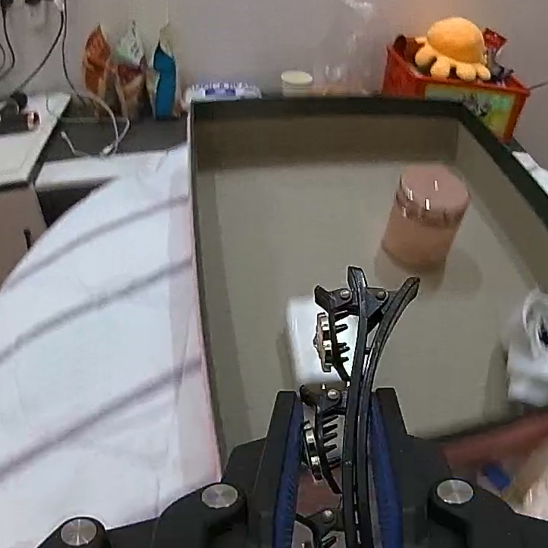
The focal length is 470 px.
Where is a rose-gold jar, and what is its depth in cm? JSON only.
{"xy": [431, 197], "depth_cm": 27.6}
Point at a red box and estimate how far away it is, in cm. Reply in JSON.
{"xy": [494, 102], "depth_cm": 104.3}
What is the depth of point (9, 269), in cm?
93.4
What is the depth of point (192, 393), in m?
0.232
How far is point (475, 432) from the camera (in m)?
0.177
